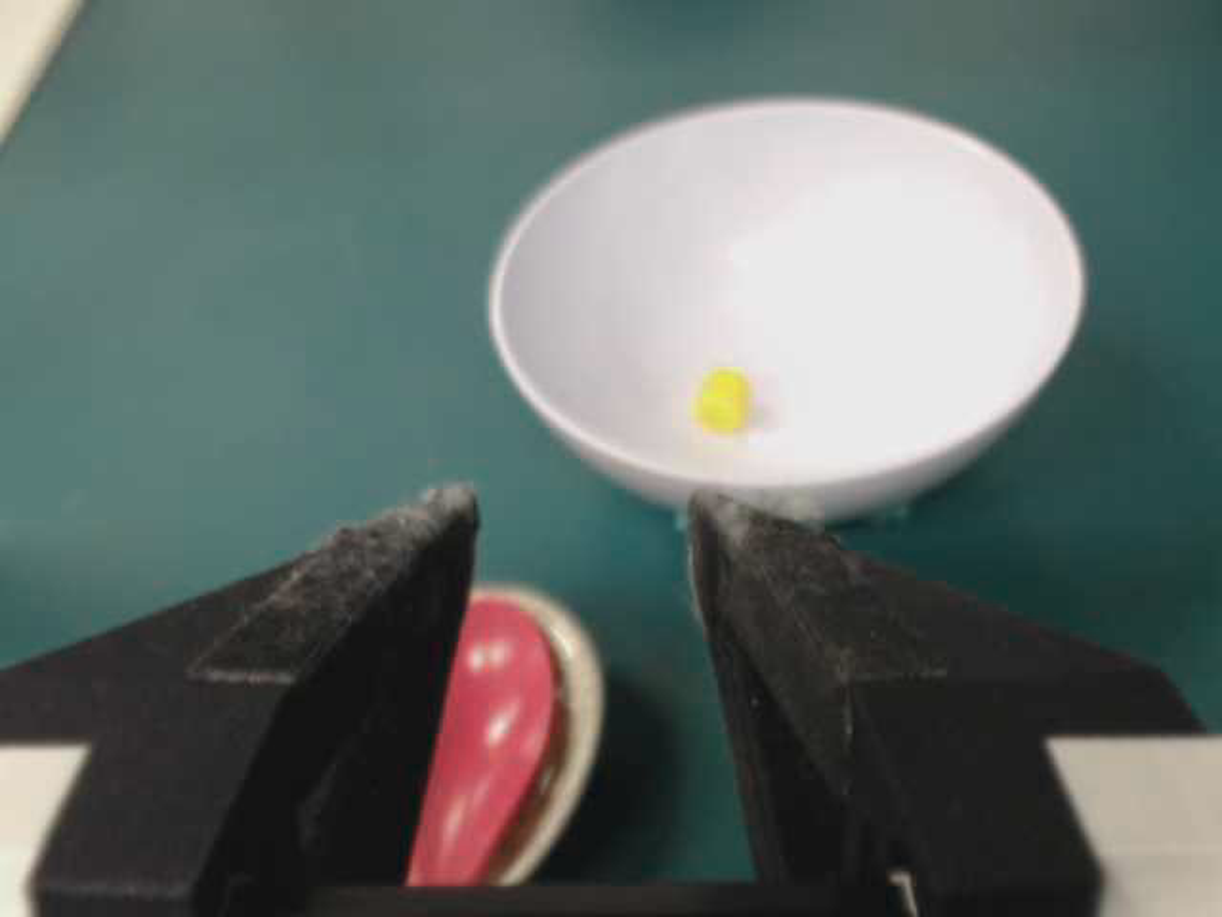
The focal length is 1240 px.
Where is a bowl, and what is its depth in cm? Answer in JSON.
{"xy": [787, 295], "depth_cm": 39.5}
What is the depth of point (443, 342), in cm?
42.5
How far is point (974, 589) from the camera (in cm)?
33.5
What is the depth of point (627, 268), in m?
0.38
